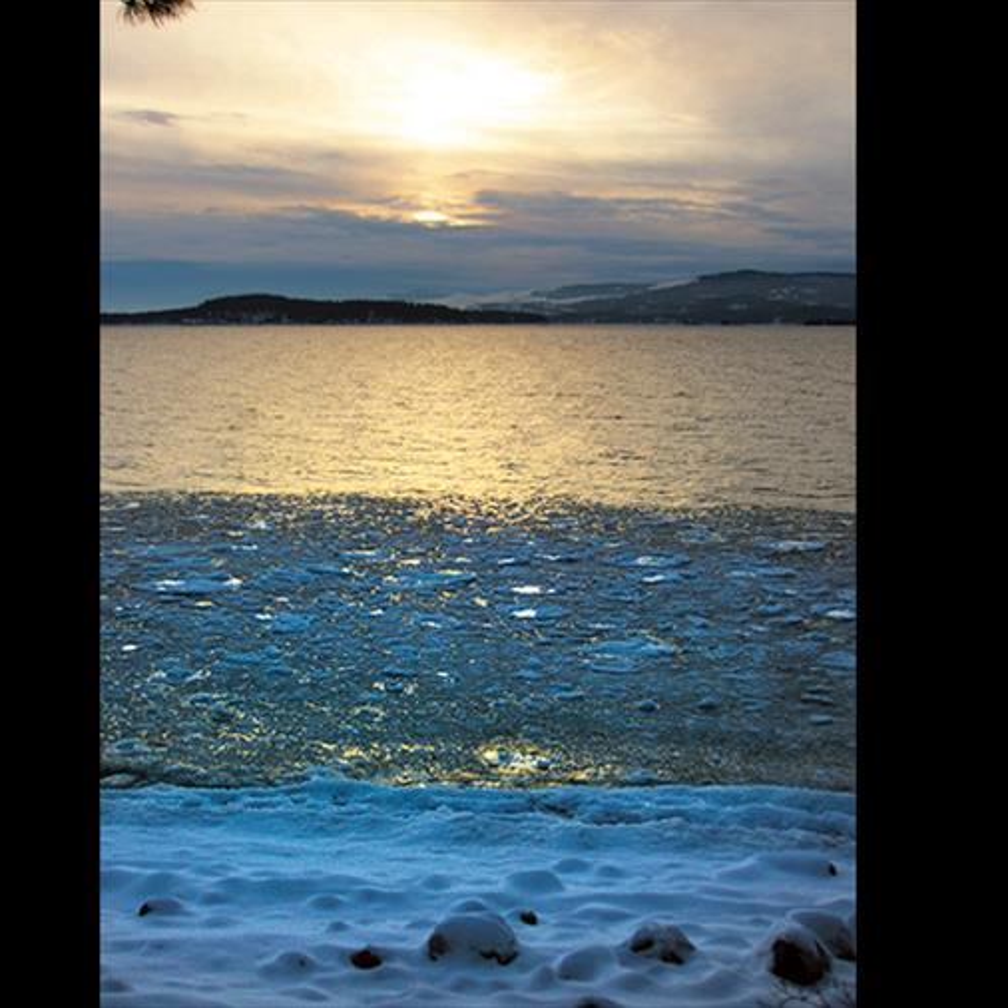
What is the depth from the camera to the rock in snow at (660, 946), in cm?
366.5
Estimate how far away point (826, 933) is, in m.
3.79
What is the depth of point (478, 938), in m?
3.68
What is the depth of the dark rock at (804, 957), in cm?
351.0
